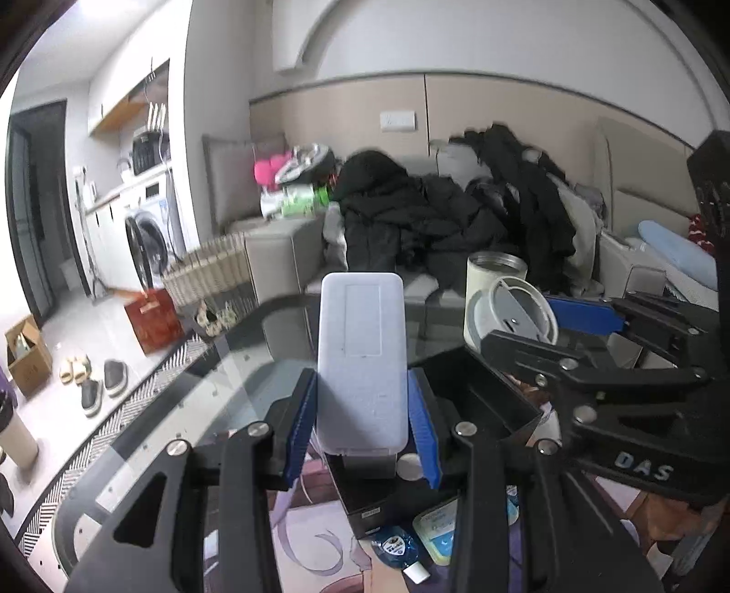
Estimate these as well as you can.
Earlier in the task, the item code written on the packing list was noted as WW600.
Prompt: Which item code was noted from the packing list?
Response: WW600

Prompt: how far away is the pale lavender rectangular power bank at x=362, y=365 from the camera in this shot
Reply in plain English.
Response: The camera is separated from the pale lavender rectangular power bank at x=362, y=365 by 119 mm.

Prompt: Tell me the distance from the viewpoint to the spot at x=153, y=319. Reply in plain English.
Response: The image puts the spot at x=153, y=319 at a depth of 1076 mm.

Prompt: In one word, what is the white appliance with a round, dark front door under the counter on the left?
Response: Washer

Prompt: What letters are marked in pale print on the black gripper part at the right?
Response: DAS

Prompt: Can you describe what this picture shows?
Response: A black gripper with blue pads holds a pale rectangular object over a table with an open black box, in a living room with dark clothes piled on a sofa.

